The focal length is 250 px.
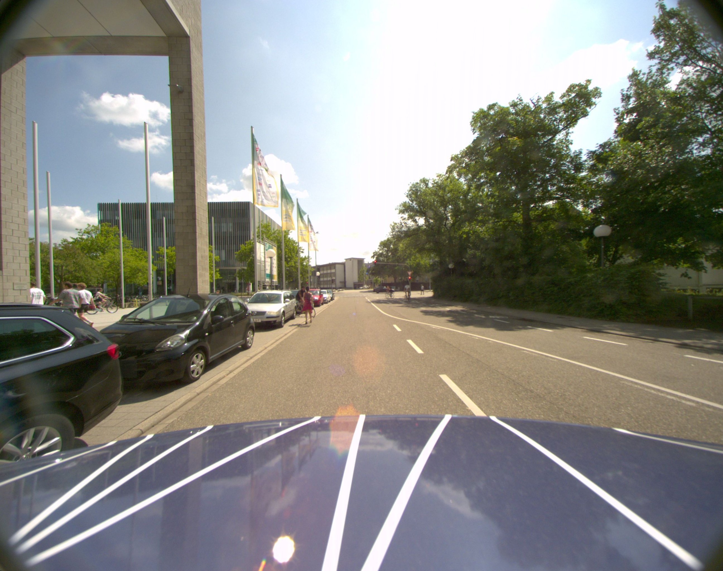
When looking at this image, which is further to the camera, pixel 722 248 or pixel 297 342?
pixel 722 248

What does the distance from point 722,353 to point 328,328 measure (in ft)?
35.2

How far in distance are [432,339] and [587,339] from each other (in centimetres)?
469

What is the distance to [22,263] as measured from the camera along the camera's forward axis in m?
7.88

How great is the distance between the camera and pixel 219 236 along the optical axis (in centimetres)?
7688

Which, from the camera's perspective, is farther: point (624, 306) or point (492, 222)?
point (492, 222)

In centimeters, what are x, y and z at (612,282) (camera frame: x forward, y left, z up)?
(970, -956, 21)

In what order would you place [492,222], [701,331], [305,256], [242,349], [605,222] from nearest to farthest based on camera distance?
1. [242,349]
2. [701,331]
3. [605,222]
4. [492,222]
5. [305,256]

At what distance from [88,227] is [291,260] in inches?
1293

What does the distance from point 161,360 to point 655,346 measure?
11091 mm

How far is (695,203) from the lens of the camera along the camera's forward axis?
7.53 metres

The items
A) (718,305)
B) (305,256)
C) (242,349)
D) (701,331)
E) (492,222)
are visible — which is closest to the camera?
(242,349)

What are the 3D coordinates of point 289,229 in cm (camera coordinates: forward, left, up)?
(1835, 531, 427)

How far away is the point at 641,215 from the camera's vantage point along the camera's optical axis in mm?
11229

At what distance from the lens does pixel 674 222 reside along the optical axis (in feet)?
34.4

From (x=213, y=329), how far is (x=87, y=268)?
29681mm

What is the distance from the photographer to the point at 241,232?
77.2 m

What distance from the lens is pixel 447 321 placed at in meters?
11.7

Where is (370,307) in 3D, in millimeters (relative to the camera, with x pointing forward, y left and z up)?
(20125, -634, -1528)

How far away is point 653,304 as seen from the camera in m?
10.5

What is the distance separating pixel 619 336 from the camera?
25.2ft

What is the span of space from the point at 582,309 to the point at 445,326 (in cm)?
651

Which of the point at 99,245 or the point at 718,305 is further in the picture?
the point at 99,245
